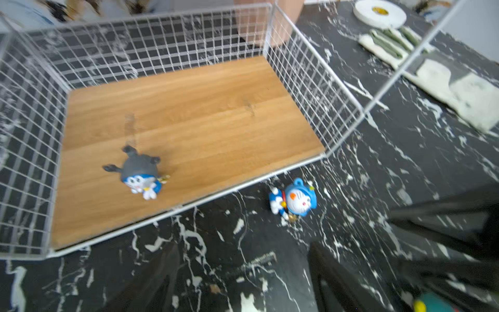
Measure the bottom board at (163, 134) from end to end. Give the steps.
Physical span: about 28.6 cm
Edges: (59, 172), (286, 90)
Span in pixels = sqrt((286 - 59)^2 + (172 - 90)^2) = 241 px
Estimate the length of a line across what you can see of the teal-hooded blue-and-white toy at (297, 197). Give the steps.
Physical span: about 4.5 cm
Edges: (270, 204), (315, 193)
Span in pixels = sqrt((315 - 270)^2 + (204 - 193)^2) = 46 px
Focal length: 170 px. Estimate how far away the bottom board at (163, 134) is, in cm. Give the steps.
Distance from the camera = focal length * physical span / span in pixels = 170 * 28.6 / 241 = 20.2 cm
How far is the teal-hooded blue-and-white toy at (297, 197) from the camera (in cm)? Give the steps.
Distance from the camera = focal length * physical span / span in pixels = 170 * 4.5 / 46 = 16.6 cm
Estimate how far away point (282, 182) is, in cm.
20.6
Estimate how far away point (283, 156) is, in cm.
20.8
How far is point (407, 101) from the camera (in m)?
0.30
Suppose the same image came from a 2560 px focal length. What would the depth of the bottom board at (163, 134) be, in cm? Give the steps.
Distance from the camera = focal length * physical span / span in pixels = 2560 * 28.6 / 241 = 303.8 cm
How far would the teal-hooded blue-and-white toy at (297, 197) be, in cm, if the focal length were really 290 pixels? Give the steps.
Distance from the camera = focal length * physical span / span in pixels = 290 * 4.5 / 46 = 28.4 cm
